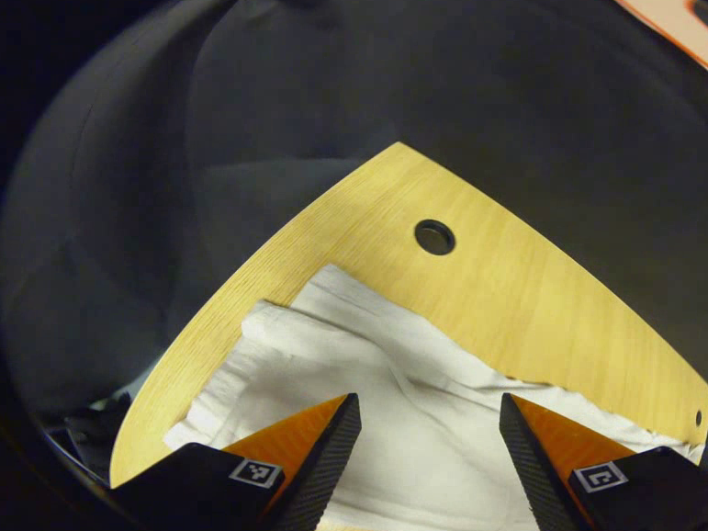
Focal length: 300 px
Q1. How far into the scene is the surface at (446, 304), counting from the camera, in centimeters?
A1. It's about 29.5 cm away.

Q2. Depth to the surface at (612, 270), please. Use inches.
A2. Maybe 12.4 in.

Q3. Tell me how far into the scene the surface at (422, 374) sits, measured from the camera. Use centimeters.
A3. Around 24.2 cm.

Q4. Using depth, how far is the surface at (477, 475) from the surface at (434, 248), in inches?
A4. ~11.2 in

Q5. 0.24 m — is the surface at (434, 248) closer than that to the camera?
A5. no

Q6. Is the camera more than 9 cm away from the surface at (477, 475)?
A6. yes

